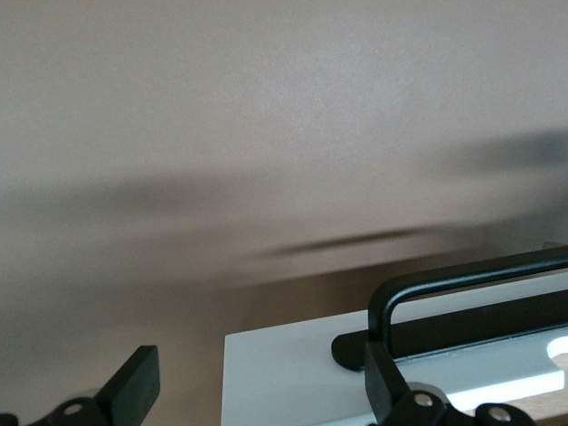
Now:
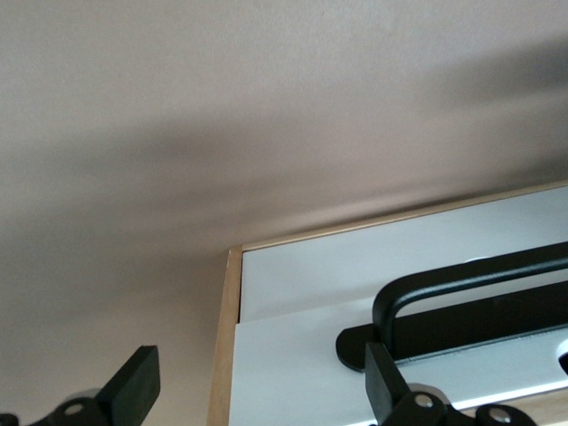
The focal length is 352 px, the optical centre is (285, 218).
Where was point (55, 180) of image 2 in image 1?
[70, 284]
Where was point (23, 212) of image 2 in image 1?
[32, 312]
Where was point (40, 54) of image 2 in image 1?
[80, 177]
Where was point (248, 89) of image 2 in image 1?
[259, 214]
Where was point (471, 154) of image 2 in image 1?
hidden
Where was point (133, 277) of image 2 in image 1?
hidden
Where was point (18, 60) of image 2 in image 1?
[59, 180]
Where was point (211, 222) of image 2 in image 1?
[213, 326]
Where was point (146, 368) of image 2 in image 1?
on the gripper
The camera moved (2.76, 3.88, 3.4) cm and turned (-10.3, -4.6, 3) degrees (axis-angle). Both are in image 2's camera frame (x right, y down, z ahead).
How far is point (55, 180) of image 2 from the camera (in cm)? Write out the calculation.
Same point in image 1: (70, 284)
Lens distortion: small
Without the rotation = (70, 284) rotated by (10.3, 4.6, -3) degrees = (113, 228)
Shift in x = 113 − 55 = 58 px
Pixels from centre = 113 − 285 = -172 px
Depth = (focal length × move right − pixels from centre × move ahead) / shift = (352 × 2.76 − (-172) × 3.4) / 58 = (971.52 − (-584.8)) / 58 = 1556.32 / 58 = 26.8 cm
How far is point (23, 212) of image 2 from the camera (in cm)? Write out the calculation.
Same point in image 1: (32, 312)
Lens distortion: small
Without the rotation = (32, 312) rotated by (10.3, 4.6, -3) degrees = (83, 255)
Shift in x = 83 − 23 = 60 px
Pixels from centre = 83 − 285 = -202 px
Depth = (focal length × move right − pixels from centre × move ahead) / shift = (352 × 2.76 − (-202) × 3.4) / 60 = (971.52 − (-686.8)) / 60 = 1658.32 / 60 = 27.6 cm
